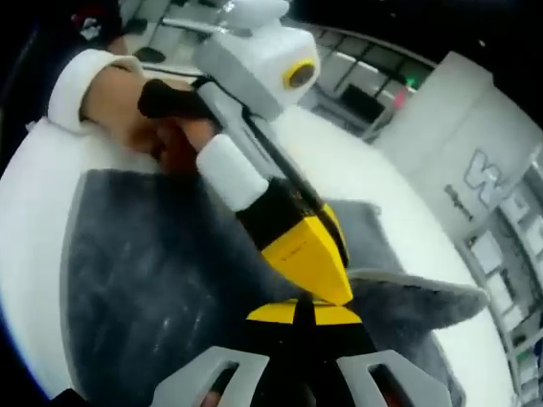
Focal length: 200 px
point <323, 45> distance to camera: 3907 mm.
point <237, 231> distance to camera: 154 mm.
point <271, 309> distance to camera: 90 mm.
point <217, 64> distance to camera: 94 mm.
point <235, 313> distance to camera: 108 mm.
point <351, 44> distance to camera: 3258 mm.
